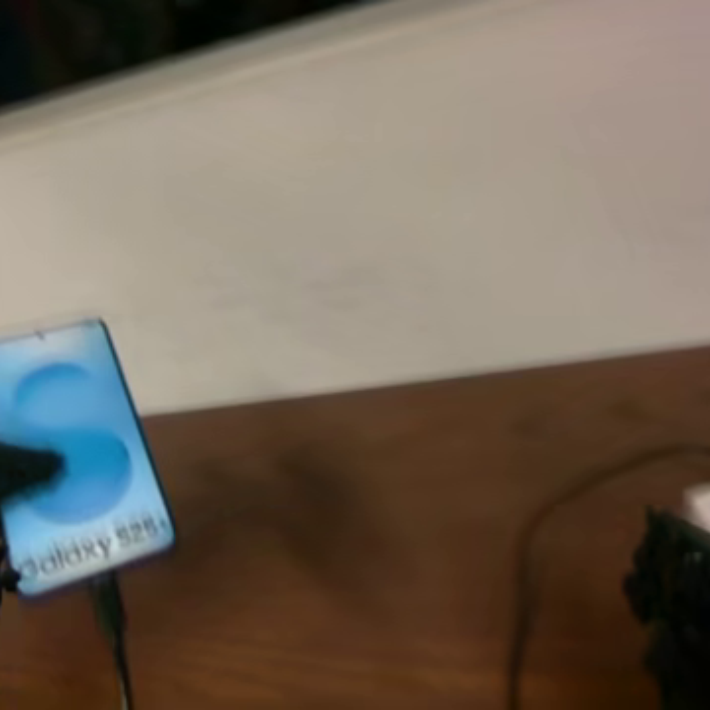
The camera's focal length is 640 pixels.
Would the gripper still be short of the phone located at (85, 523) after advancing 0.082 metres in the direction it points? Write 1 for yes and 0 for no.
1

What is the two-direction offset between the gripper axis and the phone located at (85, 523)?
left by 9.8 centimetres, then down by 12.3 centimetres

